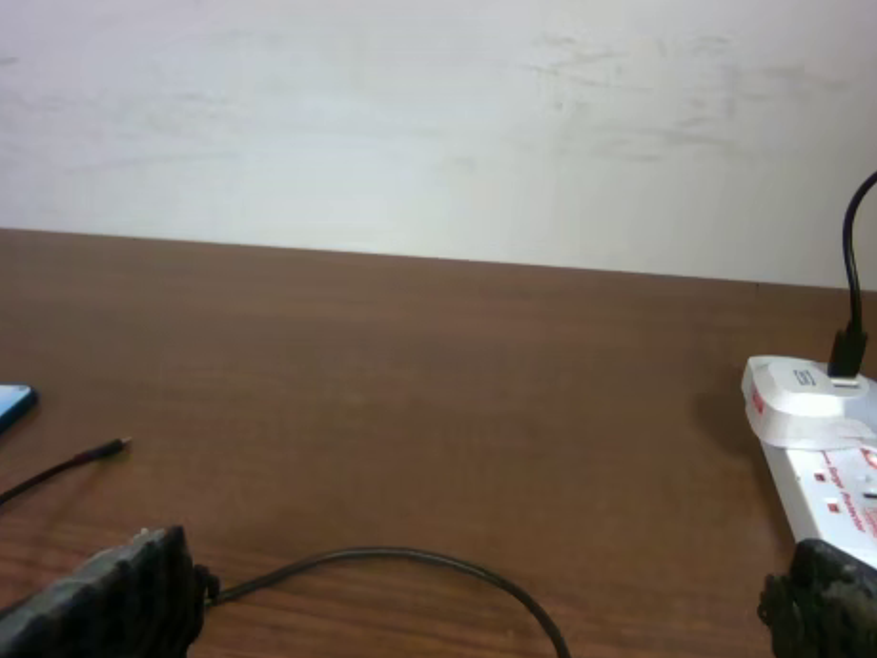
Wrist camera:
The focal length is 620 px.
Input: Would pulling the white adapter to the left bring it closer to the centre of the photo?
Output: yes
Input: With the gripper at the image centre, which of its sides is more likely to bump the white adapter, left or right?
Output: right
